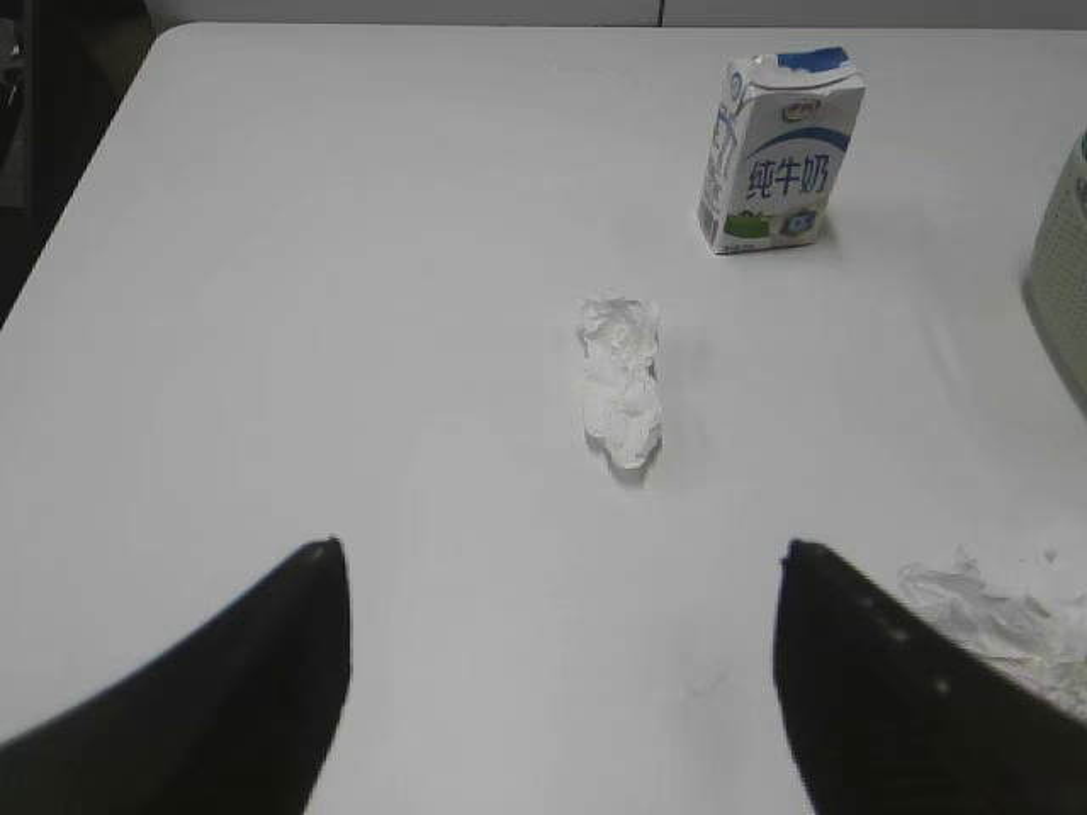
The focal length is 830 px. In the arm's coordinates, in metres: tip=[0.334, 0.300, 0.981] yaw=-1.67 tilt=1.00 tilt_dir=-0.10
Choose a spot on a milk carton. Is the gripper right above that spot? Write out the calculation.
Milk carton: at (778, 153)
Going straight down, the gripper lands: below the image
Offset right in the image: about 0.121 m
Offset up in the image: about 0.317 m
Image right, in the arm's axes = (cos(yaw), sin(yaw)) = (cos(-1.67), sin(-1.67)) = (-0.099, -0.995)
Image up, in the arm's axes = (-sin(yaw), cos(yaw)) = (0.995, -0.099)
Move = offset right * image right + offset up * image up = 0.121 * (-0.099, -0.995) + 0.317 * (0.995, -0.099) = (0.303, -0.152) m
New position = tip + move = (0.334, 0.300) + (0.303, -0.152) = (0.637, 0.148) m
Distance to move = sqrt(0.303^2 + (-0.152)^2) = 0.339 m
Lined up (within 0.02 m)? 0.339 >= 0.02, so no
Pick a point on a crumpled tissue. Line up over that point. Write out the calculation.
Crumpled tissue: at (617, 376)
Going straight down, the gripper lands: below the image
Offset right in the image: about 0.035 m
Offset up in the image: about 0.198 m
Image right, in the arm's axes = (cos(yaw), sin(yaw)) = (cos(-1.67), sin(-1.67)) = (-0.099, -0.995)
Image up, in the arm's axes = (-sin(yaw), cos(yaw)) = (0.995, -0.099)
Move = offset right * image right + offset up * image up = 0.035 * (-0.099, -0.995) + 0.198 * (0.995, -0.099) = (0.194, -0.054) m
New position = tip + move = (0.334, 0.300) + (0.194, -0.054) = (0.528, 0.246) m
Distance to move = sqrt(0.194^2 + (-0.054)^2) = 0.201 m
Already lined up (within 0.02 m)? 0.201 >= 0.02, so no
